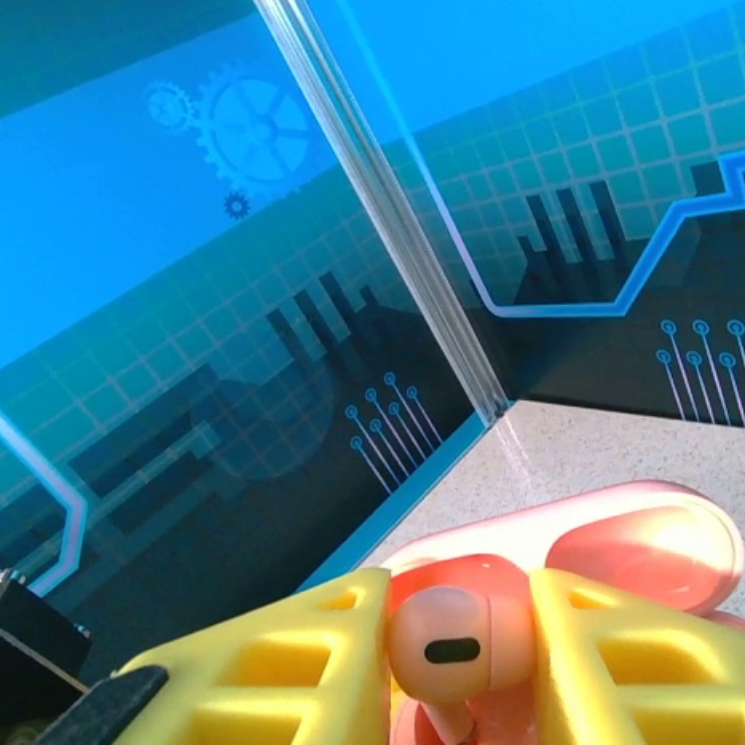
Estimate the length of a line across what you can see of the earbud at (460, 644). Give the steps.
True span ≈ 1.8 cm
Endpoints: (413, 697), (505, 597)
Span in pixels = √((505 − 413)² + (697 − 597)²) = 136 px
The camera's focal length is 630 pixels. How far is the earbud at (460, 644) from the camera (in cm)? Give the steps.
Distance = focal length × true span / span in pixels = 630 × 1.8 / 136 = 8.3 cm
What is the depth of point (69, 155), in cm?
62.0
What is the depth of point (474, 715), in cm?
9.9
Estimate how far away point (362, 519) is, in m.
0.86
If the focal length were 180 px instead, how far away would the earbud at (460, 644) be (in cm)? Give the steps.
Distance = focal length × true span / span in pixels = 180 × 1.8 / 136 = 2.4 cm
